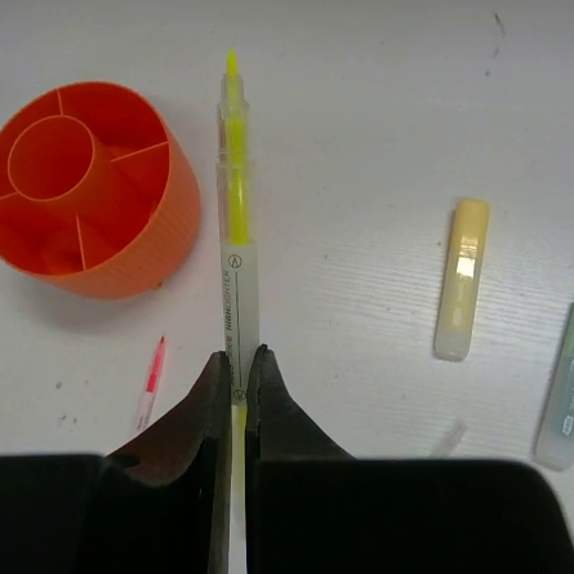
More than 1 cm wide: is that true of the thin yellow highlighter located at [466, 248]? yep
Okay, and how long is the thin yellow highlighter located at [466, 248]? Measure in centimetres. 12.0
